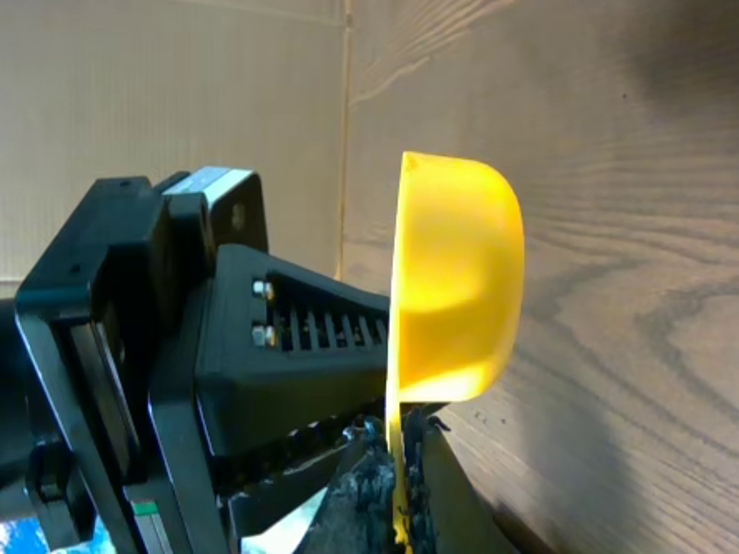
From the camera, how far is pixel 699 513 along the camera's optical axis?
0.793ft

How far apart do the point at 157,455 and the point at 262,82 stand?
2.378 ft

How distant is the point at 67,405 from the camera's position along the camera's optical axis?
0.340 ft

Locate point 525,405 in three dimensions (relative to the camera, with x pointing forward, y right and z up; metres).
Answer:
(0.373, 0.109, -0.089)

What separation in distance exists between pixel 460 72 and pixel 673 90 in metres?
0.239

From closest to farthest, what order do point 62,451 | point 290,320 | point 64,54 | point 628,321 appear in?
1. point 62,451
2. point 290,320
3. point 628,321
4. point 64,54

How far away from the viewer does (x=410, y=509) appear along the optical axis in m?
0.071

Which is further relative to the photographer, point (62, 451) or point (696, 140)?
point (696, 140)

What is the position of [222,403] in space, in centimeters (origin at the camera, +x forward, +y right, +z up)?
(11.0, -3.0, -2.6)

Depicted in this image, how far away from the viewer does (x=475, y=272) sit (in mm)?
110

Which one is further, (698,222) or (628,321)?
(628,321)

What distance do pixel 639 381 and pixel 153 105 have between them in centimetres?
67.9

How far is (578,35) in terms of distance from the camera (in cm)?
32.4

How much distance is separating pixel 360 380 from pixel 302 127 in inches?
27.88

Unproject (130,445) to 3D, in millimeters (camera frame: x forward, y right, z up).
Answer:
(116, -51, -36)

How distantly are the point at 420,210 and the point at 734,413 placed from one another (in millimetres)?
200

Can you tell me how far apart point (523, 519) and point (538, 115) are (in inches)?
10.98

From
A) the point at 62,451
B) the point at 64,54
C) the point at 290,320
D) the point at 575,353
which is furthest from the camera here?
the point at 64,54

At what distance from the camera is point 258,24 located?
0.753m

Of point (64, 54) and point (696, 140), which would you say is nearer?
point (696, 140)

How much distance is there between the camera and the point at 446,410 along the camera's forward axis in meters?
0.485

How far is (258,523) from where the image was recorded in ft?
0.430

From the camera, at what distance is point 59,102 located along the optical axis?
0.688 metres
